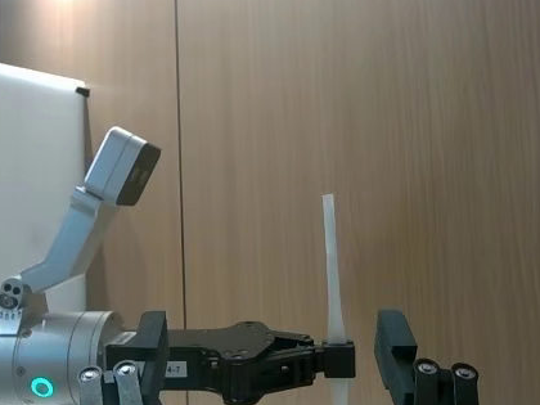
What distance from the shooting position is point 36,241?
101.5 centimetres

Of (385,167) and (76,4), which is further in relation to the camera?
(76,4)

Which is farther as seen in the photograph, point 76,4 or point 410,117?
point 76,4

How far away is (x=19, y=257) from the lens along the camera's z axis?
985 mm

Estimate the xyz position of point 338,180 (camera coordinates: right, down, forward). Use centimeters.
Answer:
(7.9, -2.5, 59.5)

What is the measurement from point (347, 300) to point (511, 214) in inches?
7.94

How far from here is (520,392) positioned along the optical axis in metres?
0.444

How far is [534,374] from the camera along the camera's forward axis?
437 millimetres

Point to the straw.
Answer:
(333, 277)

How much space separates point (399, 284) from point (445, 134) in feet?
0.522

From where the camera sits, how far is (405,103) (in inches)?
21.07

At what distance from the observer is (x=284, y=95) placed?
66.4cm

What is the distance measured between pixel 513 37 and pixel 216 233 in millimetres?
460

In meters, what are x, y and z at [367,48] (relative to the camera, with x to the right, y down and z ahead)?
(0.107, -0.172, 0.573)

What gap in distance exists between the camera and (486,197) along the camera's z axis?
1.549ft

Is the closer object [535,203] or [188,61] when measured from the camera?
[535,203]

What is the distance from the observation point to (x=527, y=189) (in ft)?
1.464

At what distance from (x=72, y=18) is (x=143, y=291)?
2.314 feet
